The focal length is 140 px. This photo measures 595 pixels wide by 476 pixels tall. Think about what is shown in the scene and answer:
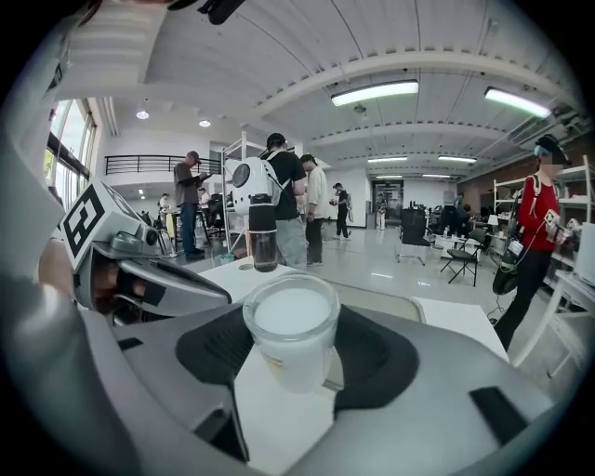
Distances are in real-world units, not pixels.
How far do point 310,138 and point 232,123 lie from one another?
4.730 m

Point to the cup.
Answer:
(290, 325)

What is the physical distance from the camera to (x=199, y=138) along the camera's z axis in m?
5.820

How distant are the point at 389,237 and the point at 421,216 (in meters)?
2.103

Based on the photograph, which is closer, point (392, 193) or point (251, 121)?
point (251, 121)

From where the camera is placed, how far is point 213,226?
3.595 meters

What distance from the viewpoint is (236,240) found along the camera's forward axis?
2.027 meters

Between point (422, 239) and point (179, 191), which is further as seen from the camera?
point (422, 239)

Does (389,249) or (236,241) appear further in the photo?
(389,249)

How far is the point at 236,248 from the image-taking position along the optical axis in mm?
2185

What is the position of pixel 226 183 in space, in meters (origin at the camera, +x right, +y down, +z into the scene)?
(-1.108, -0.826, 2.016)

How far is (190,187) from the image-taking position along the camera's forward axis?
1.753 m

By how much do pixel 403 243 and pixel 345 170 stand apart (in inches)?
174.74

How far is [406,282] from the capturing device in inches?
64.11

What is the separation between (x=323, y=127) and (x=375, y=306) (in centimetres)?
394.7

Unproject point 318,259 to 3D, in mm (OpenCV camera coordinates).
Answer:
(382, 419, 2392)

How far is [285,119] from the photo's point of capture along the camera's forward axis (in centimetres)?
260.9

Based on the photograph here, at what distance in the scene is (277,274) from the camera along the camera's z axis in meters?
0.448
